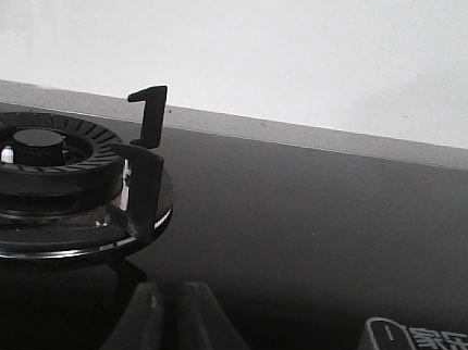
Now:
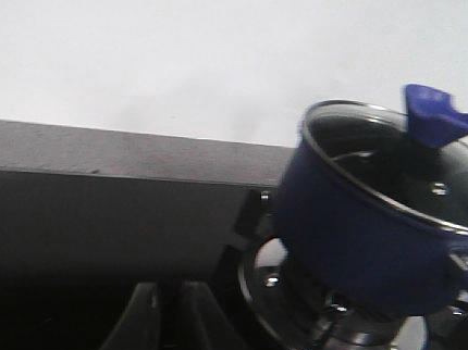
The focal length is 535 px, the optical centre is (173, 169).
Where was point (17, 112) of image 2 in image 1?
[245, 105]
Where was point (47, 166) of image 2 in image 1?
[278, 144]
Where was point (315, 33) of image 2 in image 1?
out of view
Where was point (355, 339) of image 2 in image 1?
out of view
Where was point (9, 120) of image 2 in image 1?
[236, 113]
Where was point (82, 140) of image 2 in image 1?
[308, 131]
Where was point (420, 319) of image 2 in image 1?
out of view
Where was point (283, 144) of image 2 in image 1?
out of view
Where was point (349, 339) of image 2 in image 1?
out of view
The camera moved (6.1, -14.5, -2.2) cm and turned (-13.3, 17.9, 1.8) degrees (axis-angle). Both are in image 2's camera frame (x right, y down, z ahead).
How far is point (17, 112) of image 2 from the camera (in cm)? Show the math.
Match in image 1: (245, 105)
Lens distortion: small
With the camera's turn undone = (245, 105) rotated by (13.3, -17.9, -1.8) degrees = (71, -29)
Parallax in y = -29 - 112 = -141 px
Pixels from centre = -29 - 169 = -198 px
Depth = (focal length × move down - pixels from centre × move ahead) / parallax = (535 × (-14.5) - (-198) × (-2.2)) / (-141) = (-7757.5 - 435.6) / (-141) = -8193.1 / (-141) = 58.1 cm
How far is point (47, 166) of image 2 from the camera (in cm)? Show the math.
Match in image 1: (278, 144)
Lens distortion: small
With the camera's turn undone = (278, 144) rotated by (13.3, -17.9, -1.8) degrees = (106, 15)
Parallax in y = 15 - 166 = -151 px
Pixels from centre = 15 - 169 = -154 px
Depth = (focal length × move down - pixels from centre × move ahead) / parallax = (535 × (-14.5) - (-154) × (-2.2)) / (-151) = (-7757.5 - 338.8) / (-151) = -8096.3 / (-151) = 53.6 cm
